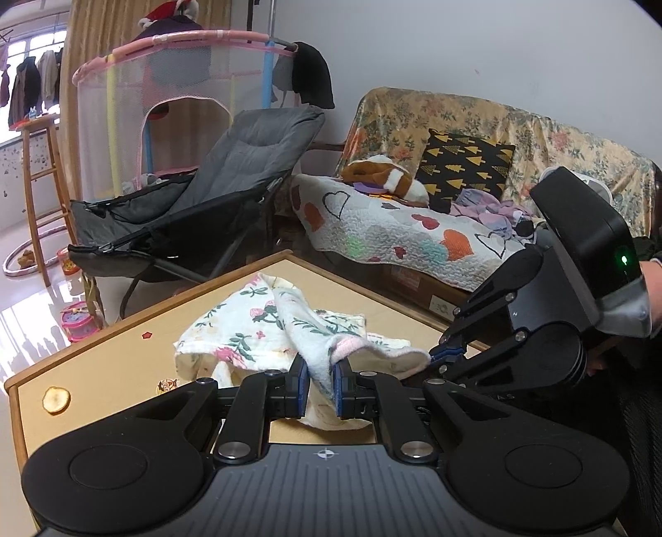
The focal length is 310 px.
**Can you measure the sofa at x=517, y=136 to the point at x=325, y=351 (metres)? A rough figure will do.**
1.39 m

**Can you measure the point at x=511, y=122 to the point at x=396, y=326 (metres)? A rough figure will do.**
1.25 m

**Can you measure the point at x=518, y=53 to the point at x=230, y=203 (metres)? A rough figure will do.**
1.51 m

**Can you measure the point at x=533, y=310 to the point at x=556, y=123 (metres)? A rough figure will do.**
1.35 m

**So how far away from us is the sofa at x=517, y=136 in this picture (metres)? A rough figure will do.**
1.04 m

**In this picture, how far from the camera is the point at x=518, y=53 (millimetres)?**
958 mm

